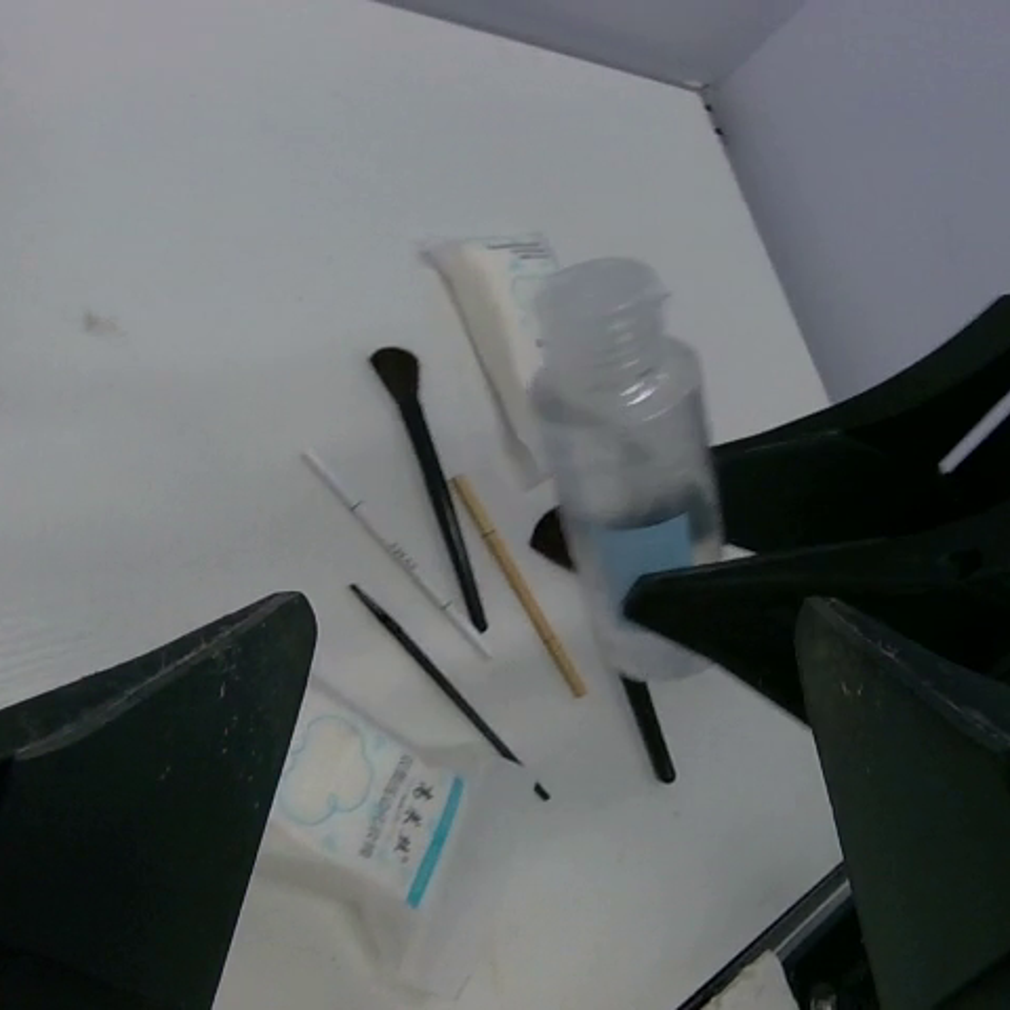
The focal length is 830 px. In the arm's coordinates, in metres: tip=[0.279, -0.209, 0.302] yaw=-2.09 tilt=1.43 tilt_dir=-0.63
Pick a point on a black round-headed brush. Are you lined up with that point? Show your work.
Black round-headed brush: pixel (434, 478)
Going straight down, the gripper lands at: (162, 811)
Gap right in the picture ≈ 0.099 m
Gap up in the picture ≈ 0.194 m
Picture right, in the arm's axes = (cos(yaw), sin(yaw)) = (cos(-2.09), sin(-2.09)) = (-0.496, -0.868)
Picture up, in the arm's axes = (-sin(yaw), cos(yaw)) = (0.868, -0.496)
Move = gap right × picture right + gap up × picture up = 0.099 × (-0.496, -0.868) + 0.194 × (0.868, -0.496) = (0.119, -0.182) m
Goal = tip + move = (0.279, -0.209) + (0.119, -0.182) = (0.398, -0.391) m
Length of the move = √(0.119² + (-0.182)²) = 0.217 m
Lined up (within 0.02 m)? 0.217 ≥ 0.02, so no
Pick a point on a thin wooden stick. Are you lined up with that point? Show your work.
Thin wooden stick: pixel (522, 592)
Going straight down, the gripper lands at: (162, 811)
Gap right in the picture ≈ 0.167 m
Gap up in the picture ≈ 0.143 m
Picture right, in the arm's axes = (cos(yaw), sin(yaw)) = (cos(-2.09), sin(-2.09)) = (-0.496, -0.868)
Picture up, in the arm's axes = (-sin(yaw), cos(yaw)) = (0.868, -0.496)
Move = gap right × picture right + gap up × picture up = 0.167 × (-0.496, -0.868) + 0.143 × (0.868, -0.496) = (0.041, -0.216) m
Goal = tip + move = (0.279, -0.209) + (0.041, -0.216) = (0.320, -0.425) m
Length of the move = √(0.041² + (-0.216)²) = 0.220 m
Lined up (within 0.02 m)? 0.220 ≥ 0.02, so no
